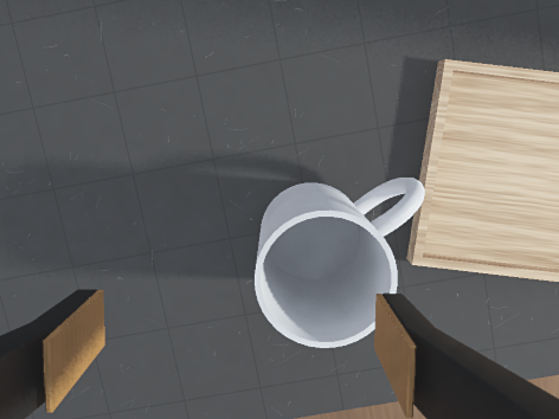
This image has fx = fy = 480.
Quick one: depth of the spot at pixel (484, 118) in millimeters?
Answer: About 321 millimeters.
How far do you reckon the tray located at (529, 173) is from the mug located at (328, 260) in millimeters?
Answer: About 149 millimeters.
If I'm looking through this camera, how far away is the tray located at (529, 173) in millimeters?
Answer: About 328 millimeters.
